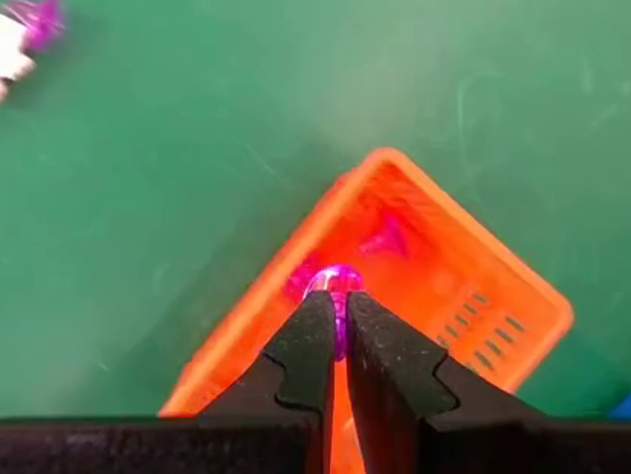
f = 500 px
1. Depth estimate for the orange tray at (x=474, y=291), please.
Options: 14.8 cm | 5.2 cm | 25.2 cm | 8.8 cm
25.2 cm
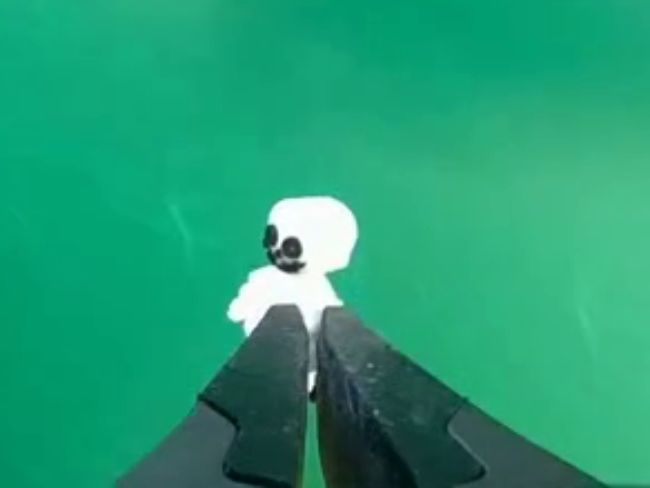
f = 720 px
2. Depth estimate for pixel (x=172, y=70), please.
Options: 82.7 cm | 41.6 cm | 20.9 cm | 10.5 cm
20.9 cm
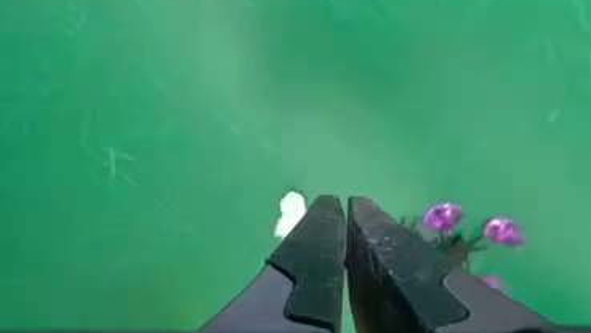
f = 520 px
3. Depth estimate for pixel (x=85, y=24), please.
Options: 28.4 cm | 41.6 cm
28.4 cm
